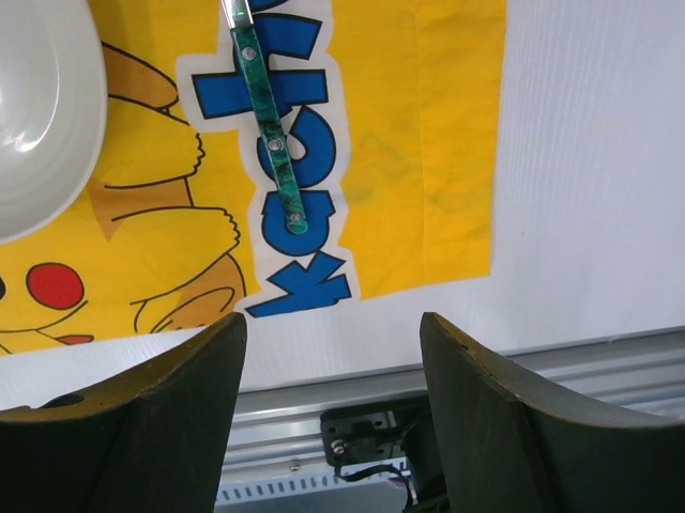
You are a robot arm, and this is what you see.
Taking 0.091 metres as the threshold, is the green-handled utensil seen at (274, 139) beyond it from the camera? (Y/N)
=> Y
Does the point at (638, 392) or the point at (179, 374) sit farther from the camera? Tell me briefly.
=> The point at (638, 392) sits farther back.
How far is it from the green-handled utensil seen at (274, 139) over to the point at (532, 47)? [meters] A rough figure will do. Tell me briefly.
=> Somewhere around 0.15 metres.
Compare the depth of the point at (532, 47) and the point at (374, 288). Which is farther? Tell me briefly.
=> The point at (374, 288), by depth.
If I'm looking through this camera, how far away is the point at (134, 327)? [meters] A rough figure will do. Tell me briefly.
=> Estimated at 0.29 metres.
